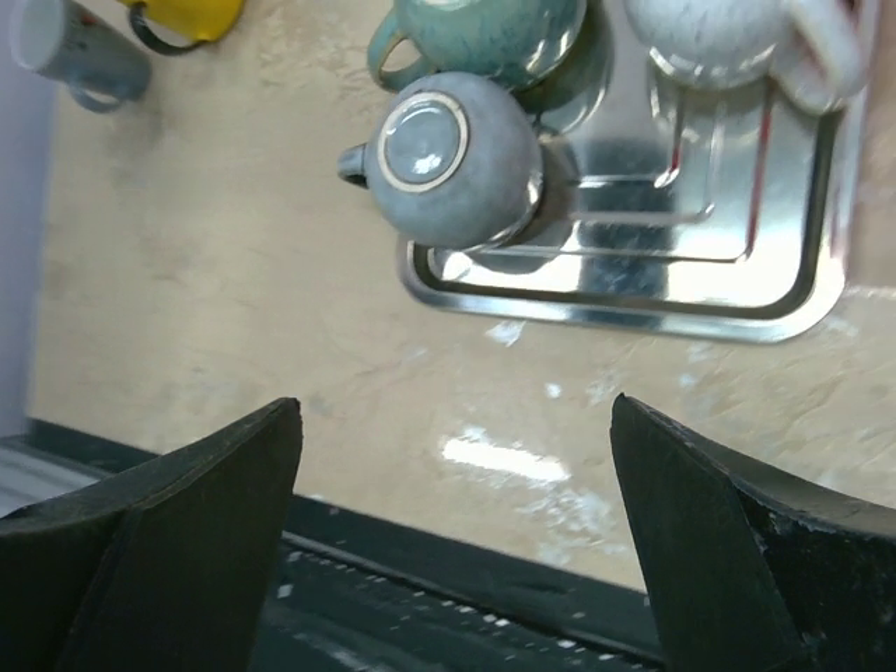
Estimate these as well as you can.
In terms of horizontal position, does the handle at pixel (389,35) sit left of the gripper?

Yes.

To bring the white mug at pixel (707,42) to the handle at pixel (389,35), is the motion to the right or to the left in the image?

Left.

